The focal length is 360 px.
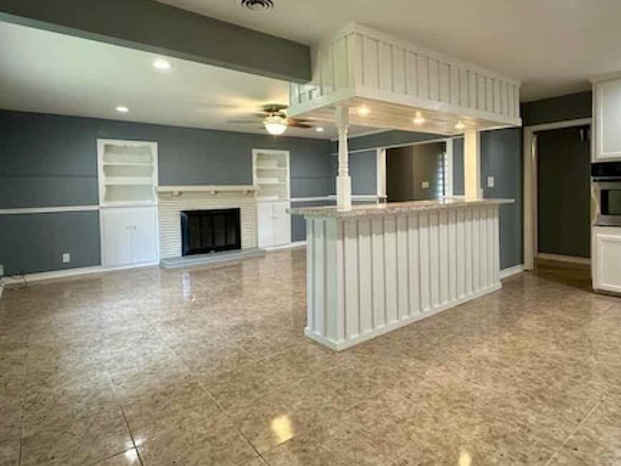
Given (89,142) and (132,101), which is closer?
(132,101)

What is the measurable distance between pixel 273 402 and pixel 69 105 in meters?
5.00

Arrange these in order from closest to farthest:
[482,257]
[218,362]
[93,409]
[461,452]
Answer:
[461,452], [93,409], [218,362], [482,257]

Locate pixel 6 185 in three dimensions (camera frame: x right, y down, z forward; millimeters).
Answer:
(-4317, -721, 5429)

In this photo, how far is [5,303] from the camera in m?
4.53

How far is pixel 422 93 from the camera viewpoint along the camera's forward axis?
2910 millimetres

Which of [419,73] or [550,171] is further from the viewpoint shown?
[550,171]

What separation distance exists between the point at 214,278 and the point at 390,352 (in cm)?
327

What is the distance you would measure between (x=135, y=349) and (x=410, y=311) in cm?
232

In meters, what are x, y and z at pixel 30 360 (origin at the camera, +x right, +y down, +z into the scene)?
(-2.08, 0.93, 2.97)

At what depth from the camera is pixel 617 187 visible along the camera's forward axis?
3.61m

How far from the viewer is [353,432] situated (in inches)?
75.7

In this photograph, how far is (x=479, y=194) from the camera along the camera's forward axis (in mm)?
4096

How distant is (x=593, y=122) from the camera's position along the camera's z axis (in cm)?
369

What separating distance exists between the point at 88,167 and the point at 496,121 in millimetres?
6014

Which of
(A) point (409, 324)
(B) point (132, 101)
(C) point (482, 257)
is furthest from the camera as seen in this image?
(B) point (132, 101)

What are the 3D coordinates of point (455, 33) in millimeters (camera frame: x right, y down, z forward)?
(1118, -1535, 2566)

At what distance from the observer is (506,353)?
2649 mm

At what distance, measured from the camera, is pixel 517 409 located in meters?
2.01

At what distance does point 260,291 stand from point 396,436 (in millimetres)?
2958

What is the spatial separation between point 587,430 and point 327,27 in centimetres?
284

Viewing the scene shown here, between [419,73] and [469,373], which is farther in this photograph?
[419,73]

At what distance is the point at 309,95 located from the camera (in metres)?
2.93
